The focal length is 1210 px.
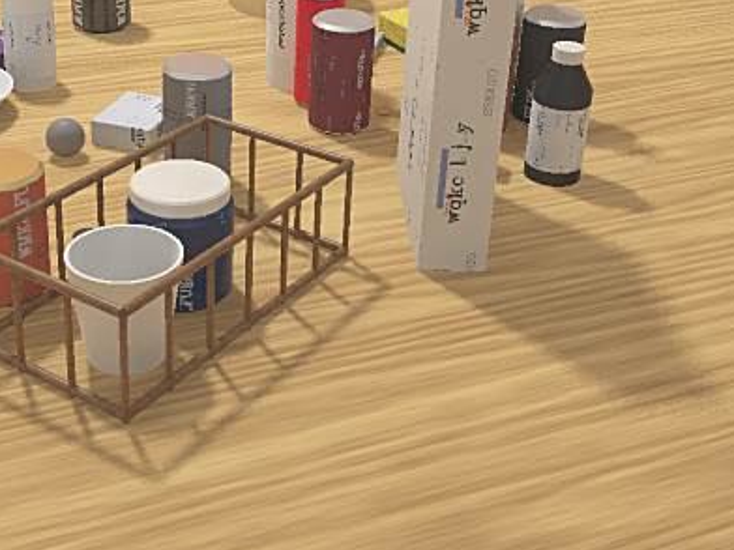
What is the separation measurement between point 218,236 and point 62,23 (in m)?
0.722

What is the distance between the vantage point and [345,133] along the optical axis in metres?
1.274

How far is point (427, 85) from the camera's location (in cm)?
99.4

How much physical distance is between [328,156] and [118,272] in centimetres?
21.2

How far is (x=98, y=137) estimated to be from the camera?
1.219 m

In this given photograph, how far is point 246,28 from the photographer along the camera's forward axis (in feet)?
5.096

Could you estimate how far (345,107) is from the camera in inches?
49.52

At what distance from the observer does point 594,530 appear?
78.7 cm

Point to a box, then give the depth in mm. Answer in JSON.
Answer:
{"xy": [130, 122], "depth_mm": 1212}

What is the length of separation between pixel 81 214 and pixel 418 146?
31.5cm

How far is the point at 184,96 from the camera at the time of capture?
1.089 meters

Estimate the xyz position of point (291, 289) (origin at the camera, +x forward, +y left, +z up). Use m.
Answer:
(0.990, 0.062, -0.011)

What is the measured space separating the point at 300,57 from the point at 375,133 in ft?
0.399

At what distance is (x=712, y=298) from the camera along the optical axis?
1.040 metres

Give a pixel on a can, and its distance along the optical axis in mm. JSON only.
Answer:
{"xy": [193, 100], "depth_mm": 1090}

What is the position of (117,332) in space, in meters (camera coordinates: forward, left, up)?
(0.861, 0.179, -0.041)
